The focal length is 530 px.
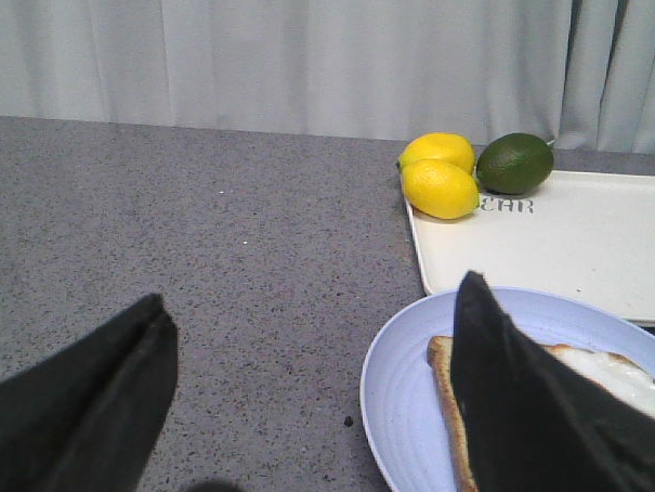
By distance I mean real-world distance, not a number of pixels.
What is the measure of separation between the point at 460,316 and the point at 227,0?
599 mm

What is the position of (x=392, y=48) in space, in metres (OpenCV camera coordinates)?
(0.079, -0.241, 0.641)

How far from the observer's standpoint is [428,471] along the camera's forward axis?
12.05 inches

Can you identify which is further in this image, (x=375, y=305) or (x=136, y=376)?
(x=375, y=305)

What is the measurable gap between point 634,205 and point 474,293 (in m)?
0.566

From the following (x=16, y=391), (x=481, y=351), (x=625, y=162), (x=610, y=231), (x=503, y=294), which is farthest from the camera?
(x=625, y=162)

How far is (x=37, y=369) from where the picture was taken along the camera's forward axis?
7.6 cm

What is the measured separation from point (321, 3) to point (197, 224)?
0.305m

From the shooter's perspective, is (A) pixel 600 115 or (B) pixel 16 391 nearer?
(B) pixel 16 391

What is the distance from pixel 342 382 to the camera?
1.182 ft

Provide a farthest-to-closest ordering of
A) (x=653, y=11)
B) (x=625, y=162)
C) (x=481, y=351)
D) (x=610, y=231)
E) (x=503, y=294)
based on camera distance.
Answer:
(x=625, y=162) > (x=653, y=11) > (x=610, y=231) > (x=503, y=294) > (x=481, y=351)

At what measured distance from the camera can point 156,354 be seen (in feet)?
0.312

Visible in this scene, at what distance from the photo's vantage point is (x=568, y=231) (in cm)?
52.9

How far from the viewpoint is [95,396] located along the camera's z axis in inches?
3.05

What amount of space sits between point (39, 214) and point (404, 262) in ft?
1.138

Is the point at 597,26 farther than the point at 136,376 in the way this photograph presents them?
Yes

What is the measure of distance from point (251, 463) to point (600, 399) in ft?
0.869

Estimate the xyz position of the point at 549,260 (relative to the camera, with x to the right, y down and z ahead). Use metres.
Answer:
(0.200, 0.013, 0.486)

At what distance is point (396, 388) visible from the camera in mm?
349

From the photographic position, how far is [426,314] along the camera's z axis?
38.3 cm

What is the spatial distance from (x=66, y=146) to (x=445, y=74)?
0.469 meters

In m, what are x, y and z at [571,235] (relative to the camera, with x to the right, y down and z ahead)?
(0.237, -0.010, 0.524)

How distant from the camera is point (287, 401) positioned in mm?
344
